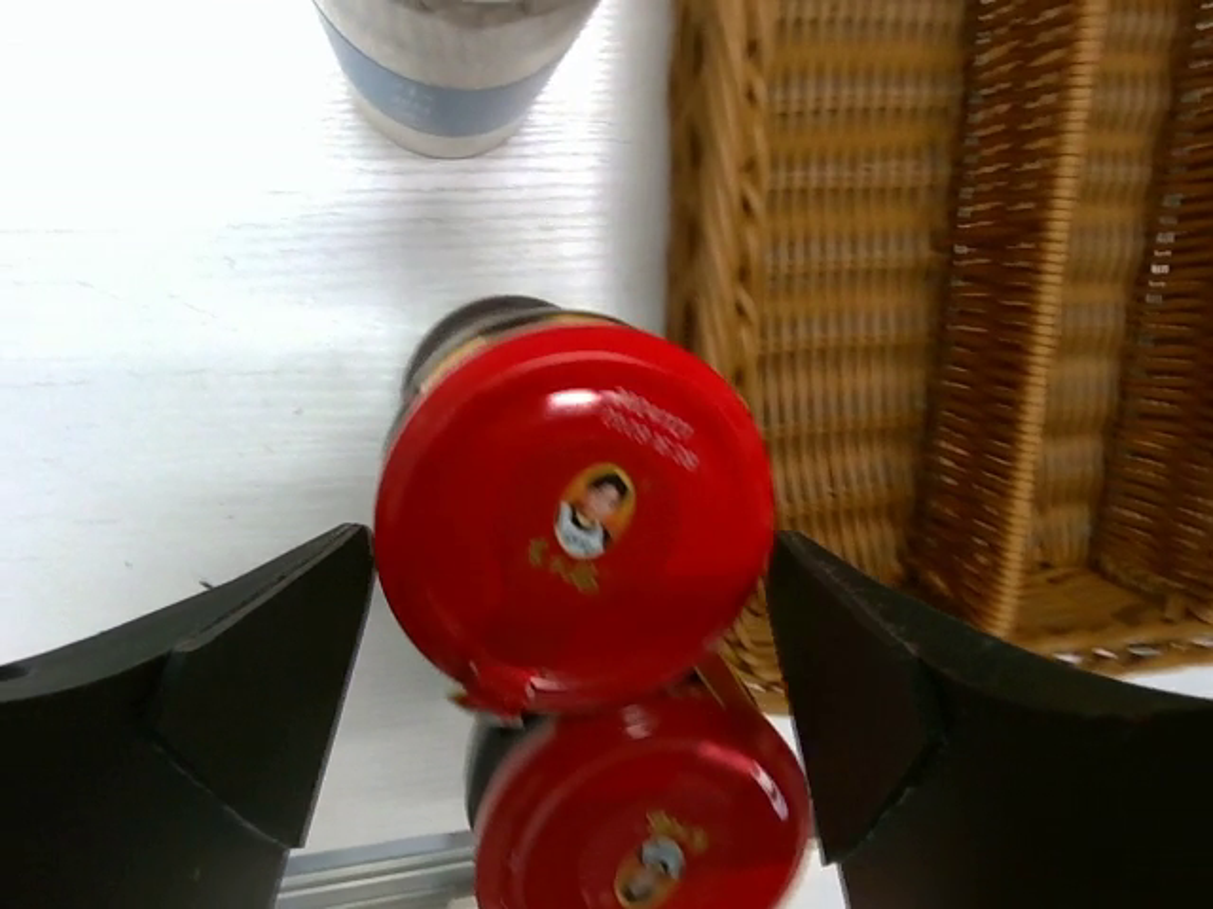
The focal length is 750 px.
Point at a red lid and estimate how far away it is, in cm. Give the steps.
Location: (575, 512)
Opposite edges: (376, 517), (772, 517)
Apparent span = 772 - 376 = 396 px
Actual span ≈ 6.3 cm
Depth = focal length × actual span / apparent span = 750 × 6.3 / 396 = 11.9 cm
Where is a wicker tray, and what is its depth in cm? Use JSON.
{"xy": [941, 241], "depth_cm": 25.3}
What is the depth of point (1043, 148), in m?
0.209
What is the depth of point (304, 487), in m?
0.239
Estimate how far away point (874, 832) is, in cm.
9.2
